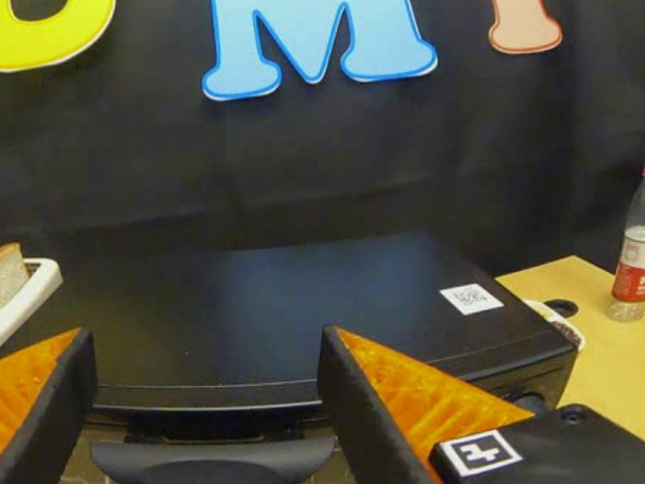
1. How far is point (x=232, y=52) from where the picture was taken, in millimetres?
568 millimetres
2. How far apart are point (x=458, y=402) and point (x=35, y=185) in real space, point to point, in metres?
0.633 metres
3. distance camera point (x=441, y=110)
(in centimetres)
67.6 centimetres
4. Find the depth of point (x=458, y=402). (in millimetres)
108 millimetres
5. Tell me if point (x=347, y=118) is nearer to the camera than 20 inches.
no
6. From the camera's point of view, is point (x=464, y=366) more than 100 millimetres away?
yes
